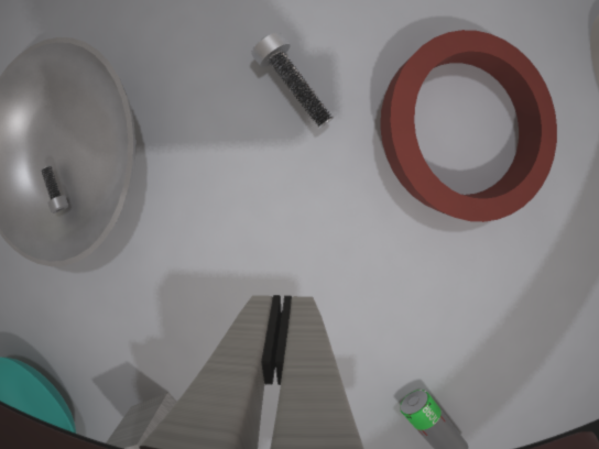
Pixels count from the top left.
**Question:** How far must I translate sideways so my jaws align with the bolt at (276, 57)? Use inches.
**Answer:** 0.4 in to the left.

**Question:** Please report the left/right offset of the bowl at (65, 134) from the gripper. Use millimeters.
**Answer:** 145 mm to the left.

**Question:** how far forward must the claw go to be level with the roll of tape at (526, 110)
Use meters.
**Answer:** 0.099 m.

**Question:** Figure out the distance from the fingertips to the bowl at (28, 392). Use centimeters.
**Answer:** 28.8 cm.

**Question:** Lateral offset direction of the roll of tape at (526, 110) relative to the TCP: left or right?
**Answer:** Right.

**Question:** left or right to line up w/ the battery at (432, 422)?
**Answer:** Right.

